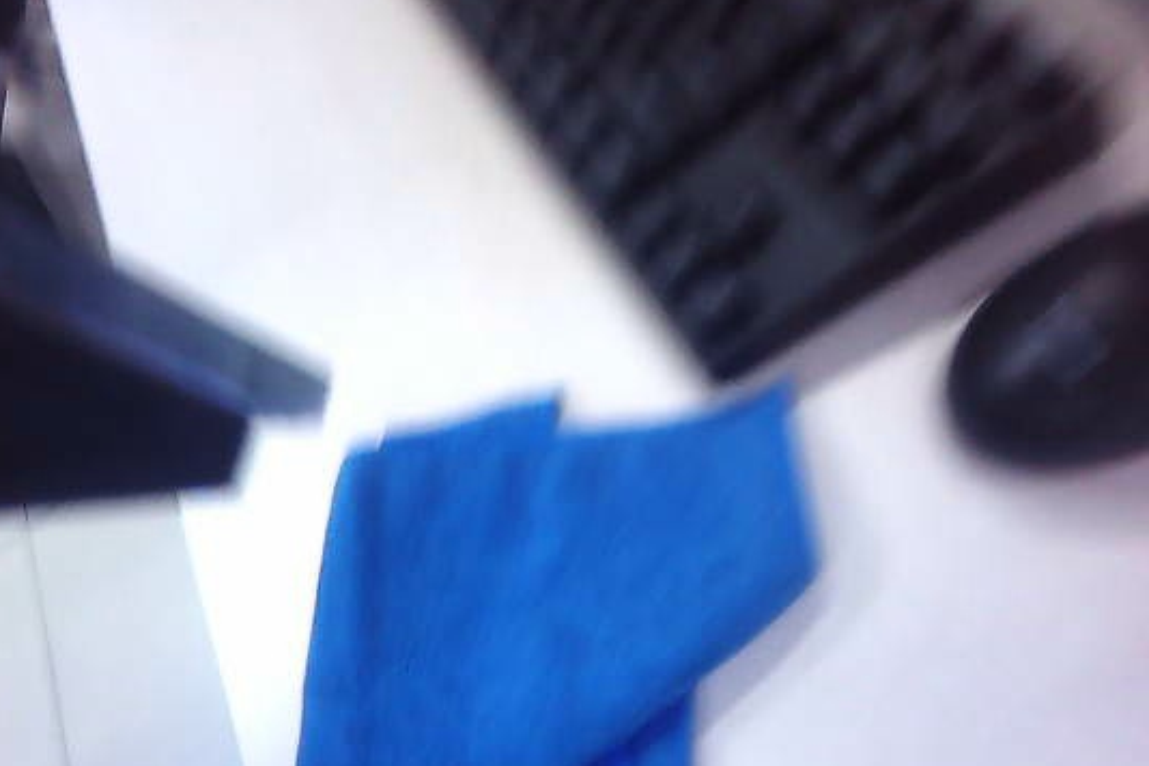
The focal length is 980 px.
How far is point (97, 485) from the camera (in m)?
0.121
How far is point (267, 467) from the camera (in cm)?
38.6
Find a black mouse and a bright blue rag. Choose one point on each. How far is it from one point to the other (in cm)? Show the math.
Black mouse: at (1051, 362), depth ≈ 24.7 cm
Bright blue rag: at (534, 588), depth ≈ 30.7 cm
Difference in the image plane ≈ 14.0 cm
Depth difference = 30.7 - 24.7 = 6.0 cm
Straight-line distance = √(difference in the image plane² + depth difference²) = √(14.0² + 6.0²) = 15.2 cm
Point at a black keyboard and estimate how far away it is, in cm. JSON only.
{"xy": [773, 147], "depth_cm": 30.4}
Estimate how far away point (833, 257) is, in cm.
28.6
